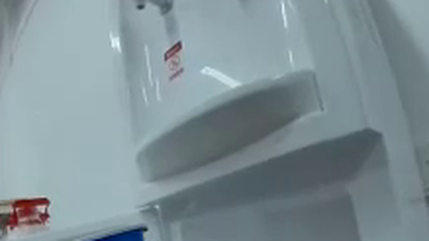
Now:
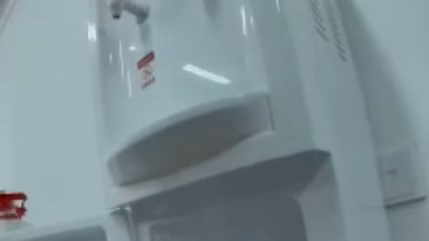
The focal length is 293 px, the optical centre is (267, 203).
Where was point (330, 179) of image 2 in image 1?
[382, 163]
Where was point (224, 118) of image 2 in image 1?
[265, 101]
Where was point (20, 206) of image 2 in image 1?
[43, 211]
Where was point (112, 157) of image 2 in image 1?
[141, 152]
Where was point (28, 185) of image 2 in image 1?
[50, 190]
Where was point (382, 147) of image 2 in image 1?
[420, 136]
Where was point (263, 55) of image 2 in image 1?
[305, 33]
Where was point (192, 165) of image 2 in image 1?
[231, 154]
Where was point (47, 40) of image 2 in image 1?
[66, 47]
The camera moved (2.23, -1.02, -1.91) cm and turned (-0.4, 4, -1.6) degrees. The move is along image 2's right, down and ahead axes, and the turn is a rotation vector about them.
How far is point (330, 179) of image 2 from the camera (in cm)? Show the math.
Same point in image 1: (382, 163)
Lens distortion: too large to triangulate
Depth by eye ≈ 24.9 cm
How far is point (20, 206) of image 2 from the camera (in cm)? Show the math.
Same point in image 1: (43, 211)
Lens distortion: too large to triangulate
Depth by eye ≈ 75.1 cm
